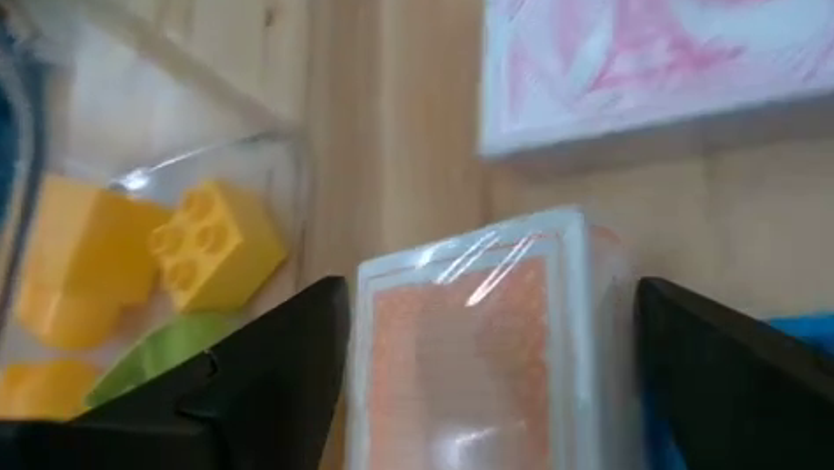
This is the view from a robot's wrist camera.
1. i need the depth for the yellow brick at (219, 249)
about 17.0 cm
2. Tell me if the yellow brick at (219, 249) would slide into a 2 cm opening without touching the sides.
no
